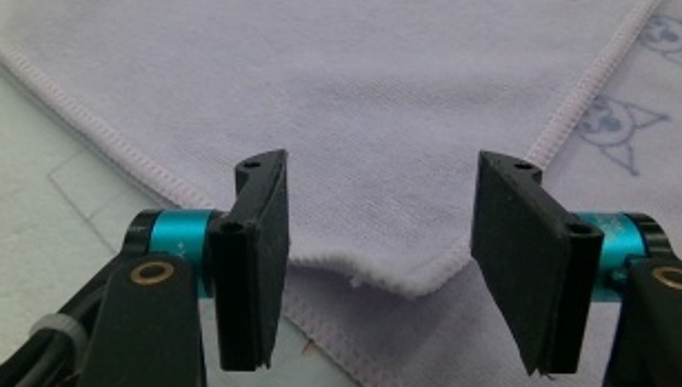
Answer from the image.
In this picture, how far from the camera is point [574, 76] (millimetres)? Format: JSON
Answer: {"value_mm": 165}
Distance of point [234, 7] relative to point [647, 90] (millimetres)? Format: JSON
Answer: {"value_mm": 154}
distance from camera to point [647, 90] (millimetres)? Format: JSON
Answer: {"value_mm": 161}
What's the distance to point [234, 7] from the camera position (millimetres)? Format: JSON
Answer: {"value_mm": 189}
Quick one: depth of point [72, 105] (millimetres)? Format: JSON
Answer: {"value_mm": 165}
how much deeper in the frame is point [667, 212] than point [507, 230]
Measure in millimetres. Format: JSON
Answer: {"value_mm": 49}
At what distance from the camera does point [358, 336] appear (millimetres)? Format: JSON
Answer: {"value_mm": 122}
